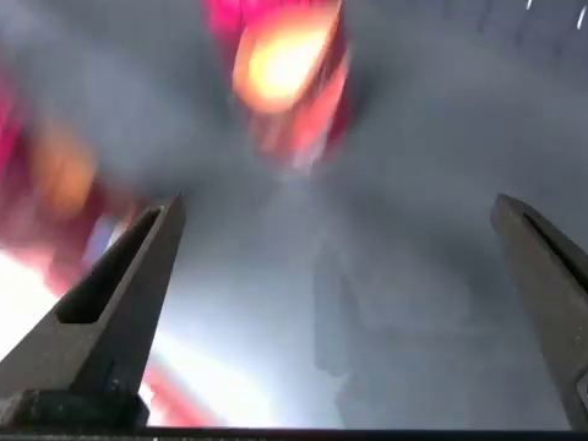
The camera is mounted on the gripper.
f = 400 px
Between the point at (88, 28) and the point at (121, 123), which is nearer the lens? Return JSON.
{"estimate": "point at (121, 123)"}
distance from the point at (121, 123) to the point at (202, 27) (centimetres)? Return JSON.
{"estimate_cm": 9.6}
Tell me which of the point at (326, 47) and the point at (524, 34) sits nearer to the lens. Return JSON.
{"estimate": "point at (326, 47)"}
For my depth test, please say which of the point at (413, 304) and the point at (180, 85) is the farther object. Return JSON.
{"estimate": "point at (180, 85)"}
how far away is the point at (202, 27) from the camera in this shot
I need it in centimetres. Return JSON.
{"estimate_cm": 30.4}
Give me the direct distance from the point at (326, 47) to the point at (413, 304). I need it in centimetres. Return JSON.
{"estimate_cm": 12.7}
